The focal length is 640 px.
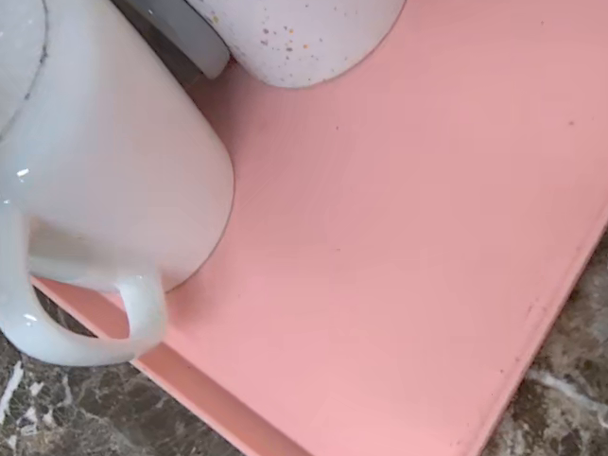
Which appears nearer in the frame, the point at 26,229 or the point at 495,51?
the point at 26,229

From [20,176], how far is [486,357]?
151mm

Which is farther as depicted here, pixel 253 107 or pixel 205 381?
pixel 253 107

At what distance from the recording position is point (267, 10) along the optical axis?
255mm

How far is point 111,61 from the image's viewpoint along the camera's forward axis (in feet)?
0.756

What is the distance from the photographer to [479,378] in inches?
8.09

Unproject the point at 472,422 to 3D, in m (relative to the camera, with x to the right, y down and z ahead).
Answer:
(0.056, 0.061, 0.201)

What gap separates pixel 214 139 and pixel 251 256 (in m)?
0.049

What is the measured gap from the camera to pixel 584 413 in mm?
186

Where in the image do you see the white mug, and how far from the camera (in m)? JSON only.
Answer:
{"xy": [44, 115], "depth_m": 0.215}

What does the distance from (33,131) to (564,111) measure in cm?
17.2

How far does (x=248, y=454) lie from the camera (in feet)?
0.735

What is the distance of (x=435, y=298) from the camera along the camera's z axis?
0.225m

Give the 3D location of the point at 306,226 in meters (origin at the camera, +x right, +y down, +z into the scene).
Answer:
(0.003, 0.001, 0.265)

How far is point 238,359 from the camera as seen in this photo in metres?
0.257

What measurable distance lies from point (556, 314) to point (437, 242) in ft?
0.183

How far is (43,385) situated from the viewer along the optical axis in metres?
0.305

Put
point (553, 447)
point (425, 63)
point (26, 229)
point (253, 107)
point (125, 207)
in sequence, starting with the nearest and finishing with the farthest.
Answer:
point (553, 447)
point (26, 229)
point (125, 207)
point (425, 63)
point (253, 107)
